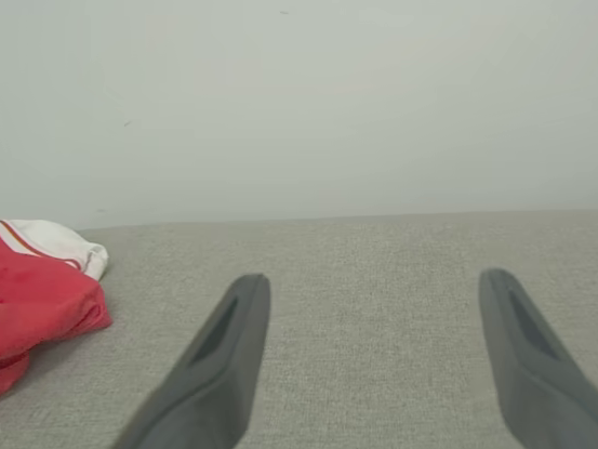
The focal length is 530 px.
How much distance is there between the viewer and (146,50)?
640 millimetres

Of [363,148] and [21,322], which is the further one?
[363,148]

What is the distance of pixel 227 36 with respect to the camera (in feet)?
2.02

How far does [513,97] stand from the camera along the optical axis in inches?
23.03

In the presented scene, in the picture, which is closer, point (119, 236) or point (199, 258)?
point (199, 258)

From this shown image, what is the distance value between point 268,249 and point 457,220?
166 millimetres

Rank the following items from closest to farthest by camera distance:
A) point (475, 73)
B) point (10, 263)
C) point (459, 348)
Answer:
1. point (459, 348)
2. point (10, 263)
3. point (475, 73)

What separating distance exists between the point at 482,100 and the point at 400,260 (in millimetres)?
295

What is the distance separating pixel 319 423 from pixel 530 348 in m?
0.20

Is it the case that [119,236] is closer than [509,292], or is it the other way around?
[509,292]

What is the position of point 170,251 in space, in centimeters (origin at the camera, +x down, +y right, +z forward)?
(2.3, -10.4, 45.8)

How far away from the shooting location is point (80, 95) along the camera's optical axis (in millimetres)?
679

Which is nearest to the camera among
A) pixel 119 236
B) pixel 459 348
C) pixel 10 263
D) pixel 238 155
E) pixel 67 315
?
pixel 459 348

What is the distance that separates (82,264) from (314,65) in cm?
33.4

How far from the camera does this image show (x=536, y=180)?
24.45 inches

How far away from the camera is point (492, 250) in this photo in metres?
0.39

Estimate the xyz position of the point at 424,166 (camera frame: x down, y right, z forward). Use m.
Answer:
(-0.073, 0.153, 0.640)

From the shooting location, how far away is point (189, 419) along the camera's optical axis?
76 mm

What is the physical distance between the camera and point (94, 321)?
0.36m

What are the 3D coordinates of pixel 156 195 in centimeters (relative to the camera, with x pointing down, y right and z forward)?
(-3.7, -18.0, 72.4)

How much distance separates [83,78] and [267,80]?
0.705 feet

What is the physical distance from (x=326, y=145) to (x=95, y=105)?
27.5 centimetres

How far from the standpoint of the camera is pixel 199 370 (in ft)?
0.27
